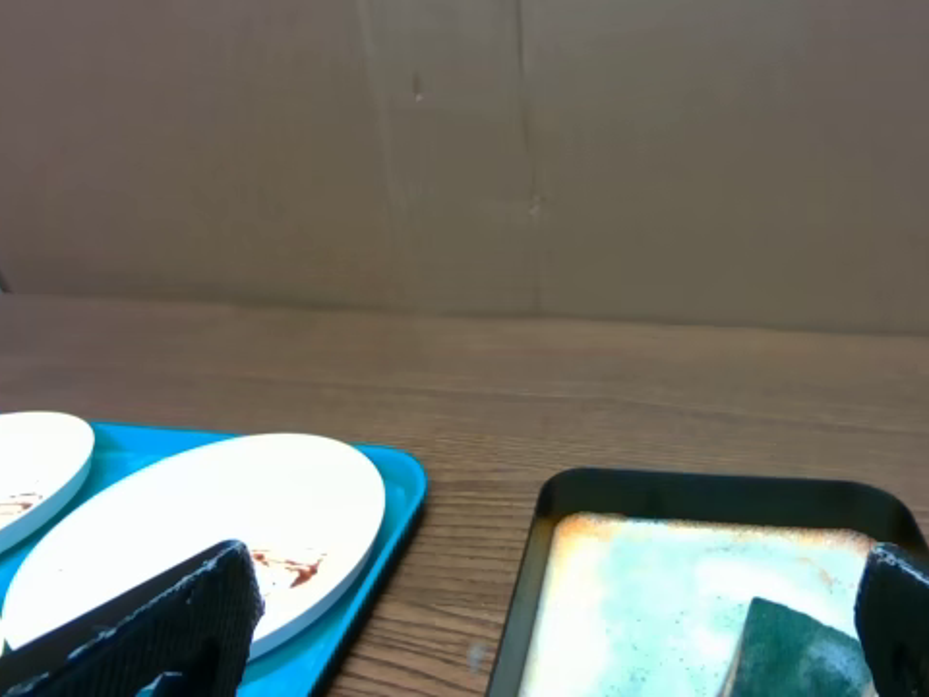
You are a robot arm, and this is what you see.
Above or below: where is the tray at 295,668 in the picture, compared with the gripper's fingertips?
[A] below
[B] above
A
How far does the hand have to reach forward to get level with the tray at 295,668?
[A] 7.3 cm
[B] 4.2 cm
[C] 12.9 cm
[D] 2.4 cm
C
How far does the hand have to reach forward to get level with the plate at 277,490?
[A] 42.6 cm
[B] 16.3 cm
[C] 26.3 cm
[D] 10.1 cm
C
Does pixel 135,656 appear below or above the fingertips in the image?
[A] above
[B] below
B
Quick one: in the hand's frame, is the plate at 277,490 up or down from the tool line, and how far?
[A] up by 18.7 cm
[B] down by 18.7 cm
B
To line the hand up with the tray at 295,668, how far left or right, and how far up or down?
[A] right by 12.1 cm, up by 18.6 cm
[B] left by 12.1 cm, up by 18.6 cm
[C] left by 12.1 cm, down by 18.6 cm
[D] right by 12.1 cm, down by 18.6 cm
C
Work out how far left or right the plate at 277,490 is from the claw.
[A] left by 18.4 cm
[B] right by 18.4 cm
A
